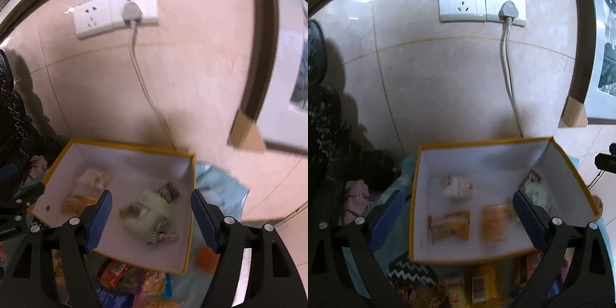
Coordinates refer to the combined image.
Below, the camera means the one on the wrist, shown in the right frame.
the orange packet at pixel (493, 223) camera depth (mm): 273
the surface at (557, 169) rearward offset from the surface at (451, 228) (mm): 43
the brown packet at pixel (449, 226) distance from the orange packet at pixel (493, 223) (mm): 92
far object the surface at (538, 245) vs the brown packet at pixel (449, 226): brown packet at pixel (449, 226)
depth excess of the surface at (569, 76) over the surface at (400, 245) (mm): 35
